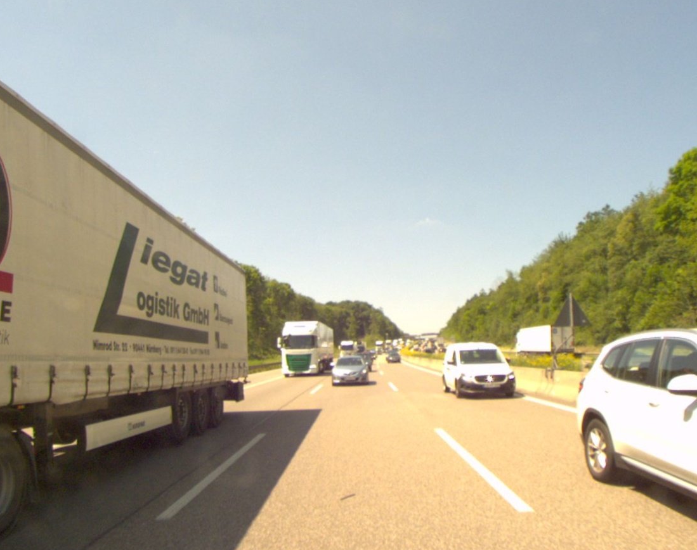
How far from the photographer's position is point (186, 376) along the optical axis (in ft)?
33.5

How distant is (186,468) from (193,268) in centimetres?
406

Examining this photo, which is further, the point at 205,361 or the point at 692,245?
the point at 692,245

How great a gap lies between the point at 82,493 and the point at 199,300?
4905 millimetres

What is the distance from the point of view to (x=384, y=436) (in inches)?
435

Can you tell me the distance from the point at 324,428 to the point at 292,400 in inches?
313

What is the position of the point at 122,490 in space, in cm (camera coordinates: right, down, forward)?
(-296, 281, 719)

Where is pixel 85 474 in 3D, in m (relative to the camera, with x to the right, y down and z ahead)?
(-3.98, 3.01, 8.36)

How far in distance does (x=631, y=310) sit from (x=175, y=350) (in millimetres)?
76249

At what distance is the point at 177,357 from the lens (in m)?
9.75

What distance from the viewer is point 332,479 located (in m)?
7.35

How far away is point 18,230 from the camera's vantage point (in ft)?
18.0

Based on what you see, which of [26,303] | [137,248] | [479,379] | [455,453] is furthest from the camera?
[479,379]

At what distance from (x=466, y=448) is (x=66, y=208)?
6.86 m

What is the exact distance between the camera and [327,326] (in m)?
51.5

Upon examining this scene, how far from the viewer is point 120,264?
7748mm

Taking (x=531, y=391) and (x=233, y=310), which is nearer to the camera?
(x=233, y=310)

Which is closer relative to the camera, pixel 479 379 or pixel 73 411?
pixel 73 411

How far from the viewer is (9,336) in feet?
16.8

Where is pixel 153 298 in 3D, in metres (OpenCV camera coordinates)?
(-3.00, 0.41, 8.87)

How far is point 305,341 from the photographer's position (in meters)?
42.4

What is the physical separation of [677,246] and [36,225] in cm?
7546

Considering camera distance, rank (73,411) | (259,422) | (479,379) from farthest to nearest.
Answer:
1. (479,379)
2. (259,422)
3. (73,411)
